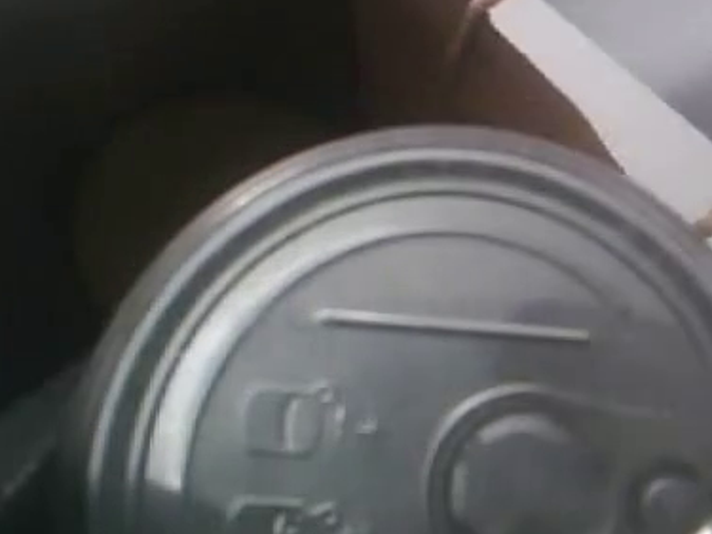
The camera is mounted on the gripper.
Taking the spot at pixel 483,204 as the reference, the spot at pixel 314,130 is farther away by 20.8 centimeters.
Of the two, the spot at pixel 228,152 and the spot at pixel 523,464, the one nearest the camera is the spot at pixel 523,464.
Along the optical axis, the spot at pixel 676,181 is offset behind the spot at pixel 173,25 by 29.7 centimeters.
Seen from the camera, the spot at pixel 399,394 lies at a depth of 9.3 centimeters.
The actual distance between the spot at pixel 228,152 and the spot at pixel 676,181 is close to 35.2 centimeters.
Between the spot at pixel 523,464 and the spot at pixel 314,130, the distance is 22.6 centimeters.
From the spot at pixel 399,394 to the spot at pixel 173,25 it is 19.1 centimeters.
